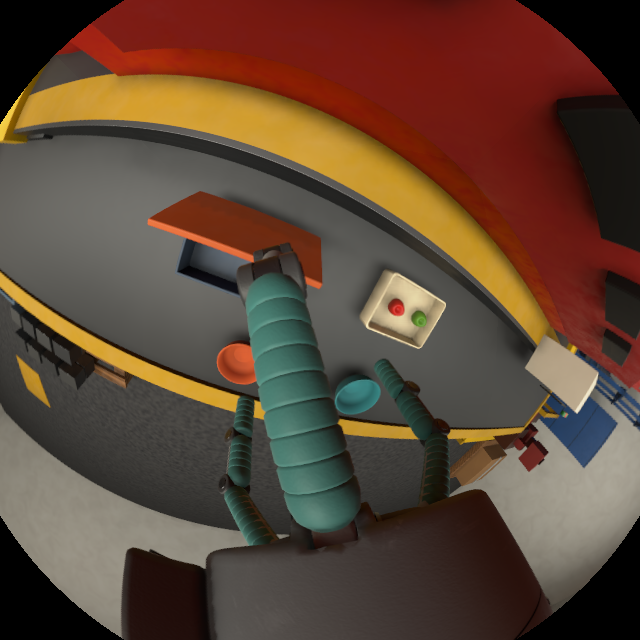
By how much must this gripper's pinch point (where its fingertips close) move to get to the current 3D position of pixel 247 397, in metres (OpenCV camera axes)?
(-0.050, 0.042, 0.006)

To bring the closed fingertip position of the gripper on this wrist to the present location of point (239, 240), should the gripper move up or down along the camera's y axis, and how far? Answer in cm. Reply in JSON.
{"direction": "up", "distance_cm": 10.6}

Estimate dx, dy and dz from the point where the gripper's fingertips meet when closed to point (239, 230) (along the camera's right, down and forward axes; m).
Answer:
(-0.077, -0.124, 0.053)

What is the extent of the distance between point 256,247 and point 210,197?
0.14 meters

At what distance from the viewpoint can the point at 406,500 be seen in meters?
3.39

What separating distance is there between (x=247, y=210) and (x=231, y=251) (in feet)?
0.38

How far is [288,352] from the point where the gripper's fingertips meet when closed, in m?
0.13

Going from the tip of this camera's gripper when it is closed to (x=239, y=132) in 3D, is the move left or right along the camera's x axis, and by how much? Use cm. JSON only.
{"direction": "left", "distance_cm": 9.2}

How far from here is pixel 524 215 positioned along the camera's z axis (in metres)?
0.14

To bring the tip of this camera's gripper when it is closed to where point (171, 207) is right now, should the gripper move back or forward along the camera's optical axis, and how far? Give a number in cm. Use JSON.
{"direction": "forward", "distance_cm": 2.4}

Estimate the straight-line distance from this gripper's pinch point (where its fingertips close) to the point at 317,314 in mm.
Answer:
274

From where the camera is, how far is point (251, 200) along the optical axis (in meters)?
0.34

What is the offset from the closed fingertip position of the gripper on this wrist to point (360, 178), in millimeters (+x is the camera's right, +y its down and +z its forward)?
(68, -217, 89)

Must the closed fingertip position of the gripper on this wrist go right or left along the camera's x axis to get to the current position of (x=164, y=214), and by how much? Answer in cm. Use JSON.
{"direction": "left", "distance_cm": 15.3}

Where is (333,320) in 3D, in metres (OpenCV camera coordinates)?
(0.027, 0.001, 0.456)

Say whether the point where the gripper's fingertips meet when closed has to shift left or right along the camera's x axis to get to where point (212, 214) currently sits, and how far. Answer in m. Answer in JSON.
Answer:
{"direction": "left", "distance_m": 0.114}

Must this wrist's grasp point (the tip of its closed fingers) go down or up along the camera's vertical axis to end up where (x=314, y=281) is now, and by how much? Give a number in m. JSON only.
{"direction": "up", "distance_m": 0.063}

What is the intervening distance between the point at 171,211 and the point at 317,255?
18.4 centimetres

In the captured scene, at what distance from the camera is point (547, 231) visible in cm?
13.3

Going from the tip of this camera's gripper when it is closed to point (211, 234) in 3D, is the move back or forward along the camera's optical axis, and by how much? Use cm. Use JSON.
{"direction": "forward", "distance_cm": 2.3}
